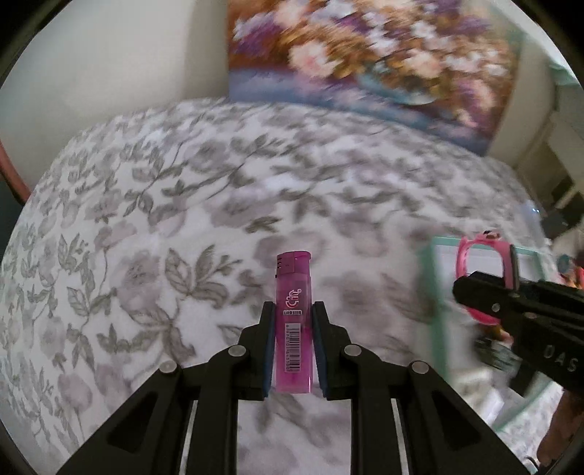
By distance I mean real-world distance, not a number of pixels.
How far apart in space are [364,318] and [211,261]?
0.495ft

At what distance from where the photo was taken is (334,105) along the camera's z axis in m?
0.35

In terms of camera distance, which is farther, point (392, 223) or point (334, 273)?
point (392, 223)

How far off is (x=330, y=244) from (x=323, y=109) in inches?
11.37

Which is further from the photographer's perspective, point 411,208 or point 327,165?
point 327,165

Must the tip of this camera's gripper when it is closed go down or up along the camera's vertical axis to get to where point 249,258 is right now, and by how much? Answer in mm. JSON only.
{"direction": "up", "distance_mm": 27}

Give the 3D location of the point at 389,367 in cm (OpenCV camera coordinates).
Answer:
(3.8, 4.5, 7.2)

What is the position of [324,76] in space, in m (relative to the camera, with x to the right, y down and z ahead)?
(0.059, -0.308, 0.305)

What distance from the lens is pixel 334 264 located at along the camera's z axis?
0.21 metres

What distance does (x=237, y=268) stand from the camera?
7.96 inches

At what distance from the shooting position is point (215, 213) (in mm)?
227

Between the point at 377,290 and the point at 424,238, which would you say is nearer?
the point at 377,290

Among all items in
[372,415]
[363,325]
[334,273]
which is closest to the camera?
[372,415]

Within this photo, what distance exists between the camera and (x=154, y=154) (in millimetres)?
276

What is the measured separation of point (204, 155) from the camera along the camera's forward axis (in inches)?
10.77

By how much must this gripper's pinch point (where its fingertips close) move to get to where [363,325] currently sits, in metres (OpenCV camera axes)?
(0.065, 0.031, 0.054)

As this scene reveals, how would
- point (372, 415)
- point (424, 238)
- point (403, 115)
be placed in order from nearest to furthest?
point (372, 415)
point (424, 238)
point (403, 115)

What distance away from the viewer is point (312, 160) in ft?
0.90

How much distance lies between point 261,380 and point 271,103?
1.404ft

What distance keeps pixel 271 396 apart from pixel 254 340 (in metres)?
0.10

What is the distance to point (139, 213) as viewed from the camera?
0.22 m

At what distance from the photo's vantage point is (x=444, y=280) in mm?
205

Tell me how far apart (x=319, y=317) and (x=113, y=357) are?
20.3 centimetres

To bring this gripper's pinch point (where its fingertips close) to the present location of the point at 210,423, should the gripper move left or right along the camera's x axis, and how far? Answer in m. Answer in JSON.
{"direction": "left", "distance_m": 0.022}

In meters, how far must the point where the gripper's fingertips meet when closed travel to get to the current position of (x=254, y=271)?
0.08

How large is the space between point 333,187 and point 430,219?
0.13 metres

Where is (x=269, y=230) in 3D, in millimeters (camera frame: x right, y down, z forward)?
(-22, -21, 223)
